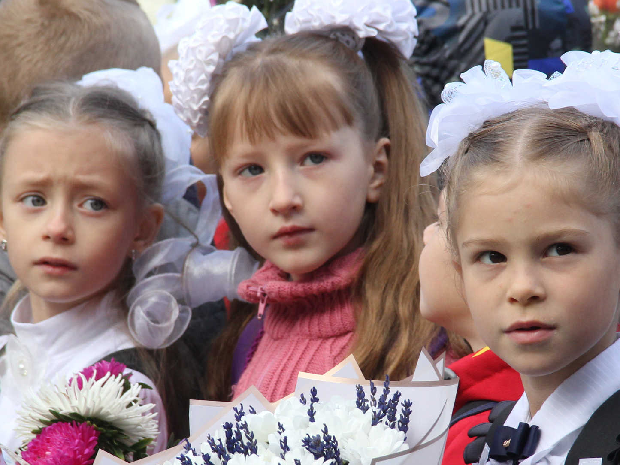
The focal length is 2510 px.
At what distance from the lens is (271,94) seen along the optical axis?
5.58 meters

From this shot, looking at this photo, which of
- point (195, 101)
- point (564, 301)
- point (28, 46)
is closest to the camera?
point (564, 301)

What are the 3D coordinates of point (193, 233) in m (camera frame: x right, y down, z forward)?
(-0.30, 0.00, 6.47)

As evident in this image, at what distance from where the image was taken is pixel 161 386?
596 centimetres

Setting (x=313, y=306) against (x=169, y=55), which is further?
(x=169, y=55)

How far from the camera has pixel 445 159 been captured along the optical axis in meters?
4.29

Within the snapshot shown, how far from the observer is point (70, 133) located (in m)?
6.02

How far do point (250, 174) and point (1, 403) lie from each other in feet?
3.11

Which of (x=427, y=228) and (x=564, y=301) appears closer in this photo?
(x=564, y=301)

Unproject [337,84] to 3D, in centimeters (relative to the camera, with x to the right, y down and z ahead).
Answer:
(6, -33, 565)

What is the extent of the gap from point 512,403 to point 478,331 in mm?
183

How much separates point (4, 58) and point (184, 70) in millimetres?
1530

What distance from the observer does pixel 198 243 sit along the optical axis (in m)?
6.34

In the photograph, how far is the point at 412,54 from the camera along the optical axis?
7.03 m

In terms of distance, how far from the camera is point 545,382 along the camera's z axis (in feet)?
13.3

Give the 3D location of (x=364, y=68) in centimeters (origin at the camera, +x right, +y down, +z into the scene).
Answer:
(13, -38, 586)

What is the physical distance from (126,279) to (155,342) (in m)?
0.36

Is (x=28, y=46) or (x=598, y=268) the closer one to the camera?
(x=598, y=268)

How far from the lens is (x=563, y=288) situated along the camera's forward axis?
3.80 metres

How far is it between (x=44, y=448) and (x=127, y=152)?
5.38 feet

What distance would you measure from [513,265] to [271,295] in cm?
203

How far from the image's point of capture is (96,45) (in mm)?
7325

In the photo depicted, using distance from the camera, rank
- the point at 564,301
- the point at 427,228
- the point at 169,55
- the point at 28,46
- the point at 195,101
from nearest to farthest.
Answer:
1. the point at 564,301
2. the point at 427,228
3. the point at 195,101
4. the point at 28,46
5. the point at 169,55
